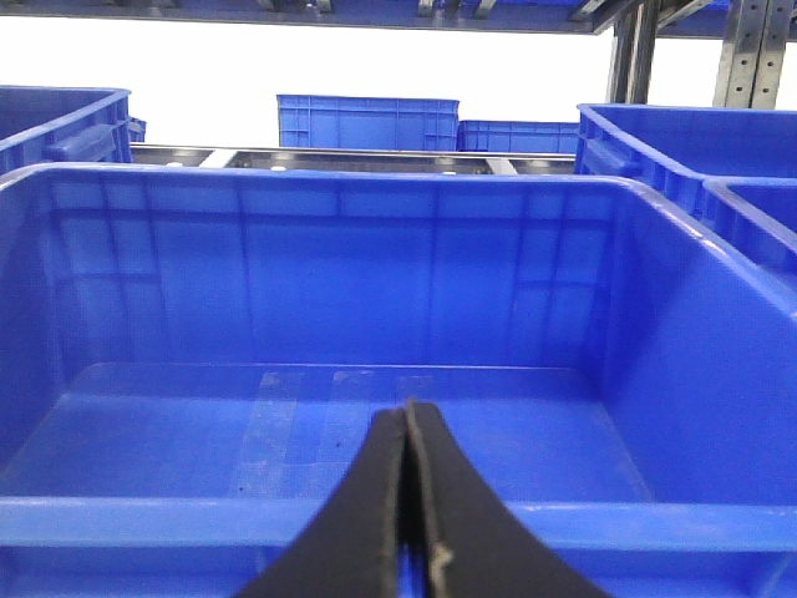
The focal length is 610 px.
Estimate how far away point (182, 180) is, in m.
0.404
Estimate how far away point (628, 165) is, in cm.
52.4
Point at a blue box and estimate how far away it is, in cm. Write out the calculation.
Position in the image: (314, 121)
Opposite edges: (280, 120), (456, 125)
Span in the image = sqrt((456 - 280)**2 + (125 - 120)**2) = 176 px
Actual span ~ 32.8 cm
Distance = focal length * actual span / span in the image = 610 * 32.8 / 176 = 113.7 cm
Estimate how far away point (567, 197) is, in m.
0.415
